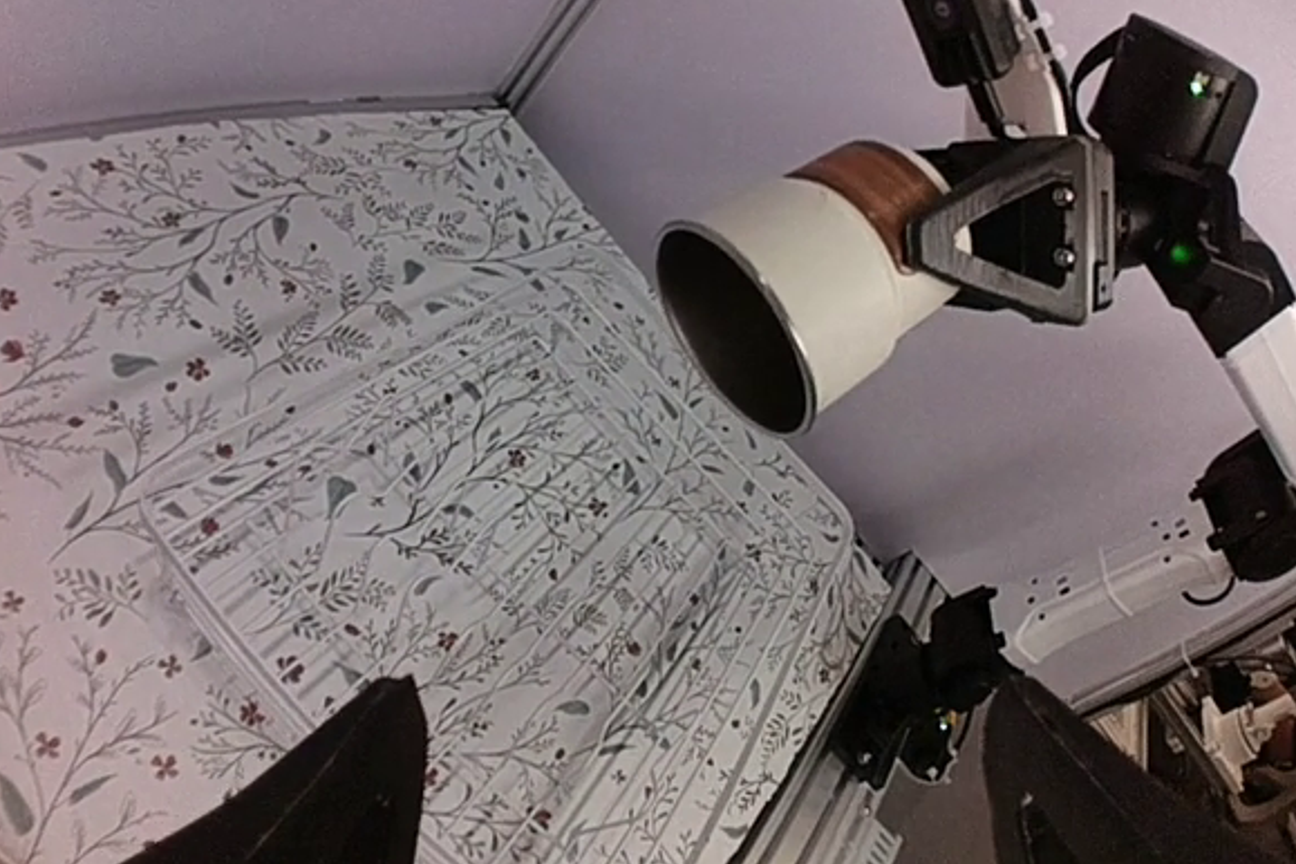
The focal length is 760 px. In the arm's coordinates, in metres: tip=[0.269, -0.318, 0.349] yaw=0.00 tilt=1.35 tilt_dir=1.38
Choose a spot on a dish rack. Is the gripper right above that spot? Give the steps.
Dish rack: pixel (473, 518)
Where the gripper would land: (260, 852)
Gap right in the picture: about 0.080 m
Gap up in the picture: about 0.254 m
Picture right, in the arm's axes = (cos(yaw), sin(yaw)) = (cos(0.00), sin(0.00)) = (1.000, 0.000)
Picture up, in the arm's axes = (-sin(yaw), cos(yaw)) = (0.000, 1.000)
Move = gap right * picture right + gap up * picture up = 0.080 * (1.000, 0.000) + 0.254 * (0.000, 1.000) = (0.080, 0.254) m
Goal = tip + move = (0.269, -0.318) + (0.080, 0.254) = (0.349, -0.064) m
Distance to move = sqrt(0.080^2 + 0.254^2) = 0.266 m
Lined up (within 0.02 m)? 0.266 >= 0.02, so no
